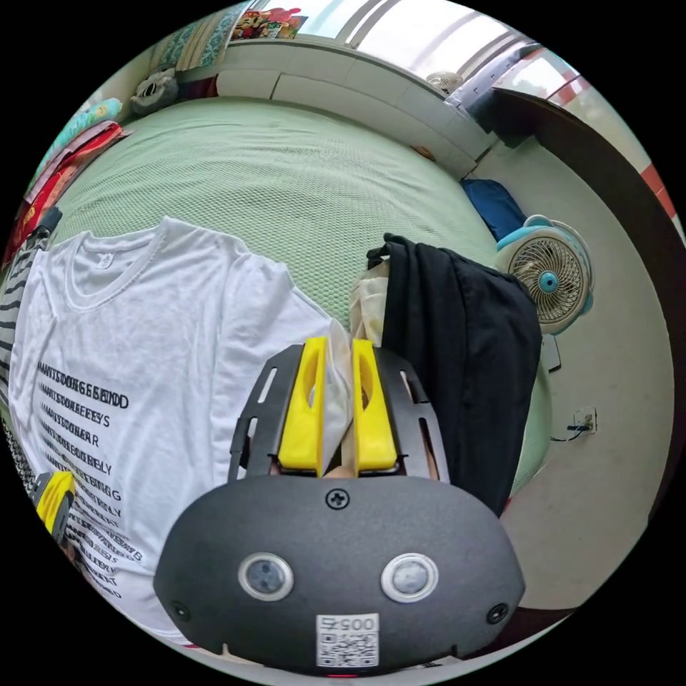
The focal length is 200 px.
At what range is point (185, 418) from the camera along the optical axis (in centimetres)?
15.1

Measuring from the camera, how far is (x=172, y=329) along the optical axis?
165mm

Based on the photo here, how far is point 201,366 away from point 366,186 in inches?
18.98

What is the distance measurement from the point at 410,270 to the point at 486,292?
91 millimetres

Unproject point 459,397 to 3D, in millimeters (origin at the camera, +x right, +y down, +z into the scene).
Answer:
(87, 37, 133)

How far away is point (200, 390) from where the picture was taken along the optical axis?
16.4cm

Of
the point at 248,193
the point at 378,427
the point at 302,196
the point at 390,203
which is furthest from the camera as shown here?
the point at 390,203

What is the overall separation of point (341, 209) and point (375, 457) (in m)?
0.368

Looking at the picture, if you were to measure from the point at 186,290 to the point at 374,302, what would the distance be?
207mm

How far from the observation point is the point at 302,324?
217 mm

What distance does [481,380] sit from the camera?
0.144 metres

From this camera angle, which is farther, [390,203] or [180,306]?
[390,203]

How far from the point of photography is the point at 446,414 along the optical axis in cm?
12.5

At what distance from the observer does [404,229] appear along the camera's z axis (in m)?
0.351

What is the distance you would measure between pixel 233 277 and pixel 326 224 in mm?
168

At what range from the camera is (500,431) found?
15.0cm

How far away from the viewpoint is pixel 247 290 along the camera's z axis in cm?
20.7

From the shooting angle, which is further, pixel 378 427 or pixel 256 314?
pixel 256 314

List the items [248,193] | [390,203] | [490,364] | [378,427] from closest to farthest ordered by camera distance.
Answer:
[378,427], [490,364], [248,193], [390,203]

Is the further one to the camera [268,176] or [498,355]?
[268,176]

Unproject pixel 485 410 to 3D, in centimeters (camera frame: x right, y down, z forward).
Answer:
(12.2, 5.3, 14.2)

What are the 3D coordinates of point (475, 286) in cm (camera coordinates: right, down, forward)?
(12.0, -5.7, 15.5)

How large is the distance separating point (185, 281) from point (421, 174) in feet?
2.906
